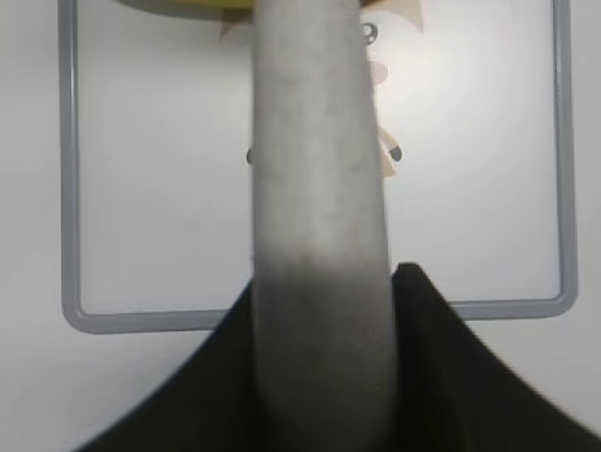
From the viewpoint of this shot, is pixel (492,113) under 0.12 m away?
No

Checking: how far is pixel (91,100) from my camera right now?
0.28 m

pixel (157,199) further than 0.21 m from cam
Yes

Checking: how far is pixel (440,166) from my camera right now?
0.28 m

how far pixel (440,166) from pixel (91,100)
0.16 m

